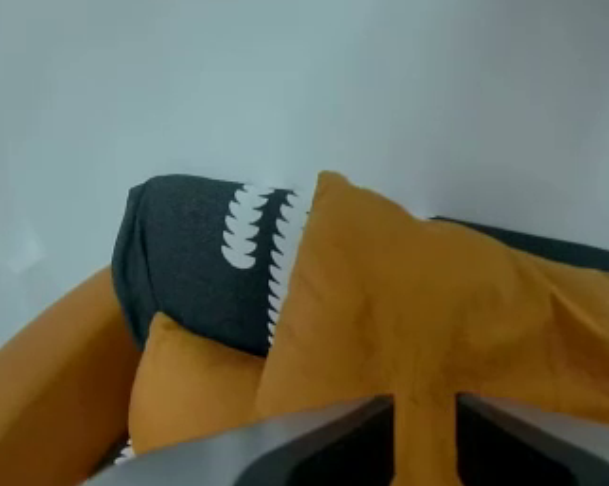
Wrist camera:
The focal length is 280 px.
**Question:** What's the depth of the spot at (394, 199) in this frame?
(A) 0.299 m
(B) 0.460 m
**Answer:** A

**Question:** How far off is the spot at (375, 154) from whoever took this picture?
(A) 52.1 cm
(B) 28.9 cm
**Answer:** B

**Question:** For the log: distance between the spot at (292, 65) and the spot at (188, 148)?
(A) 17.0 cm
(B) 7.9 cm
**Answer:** A

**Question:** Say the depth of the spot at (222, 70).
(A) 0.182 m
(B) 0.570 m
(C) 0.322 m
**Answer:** C

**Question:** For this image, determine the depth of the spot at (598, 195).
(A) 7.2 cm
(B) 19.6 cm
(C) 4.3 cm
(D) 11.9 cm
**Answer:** B

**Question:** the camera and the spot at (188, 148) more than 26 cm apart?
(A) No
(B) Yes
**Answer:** B

